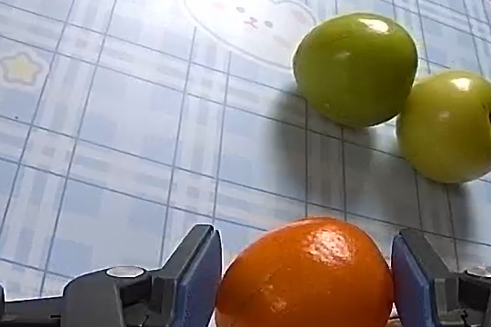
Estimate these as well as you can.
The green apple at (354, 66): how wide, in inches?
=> 1.8 inches
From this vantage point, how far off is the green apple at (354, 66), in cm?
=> 25.1 centimetres
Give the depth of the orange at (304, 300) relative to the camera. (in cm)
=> 12.9 centimetres
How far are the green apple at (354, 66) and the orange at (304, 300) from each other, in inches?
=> 5.2 inches
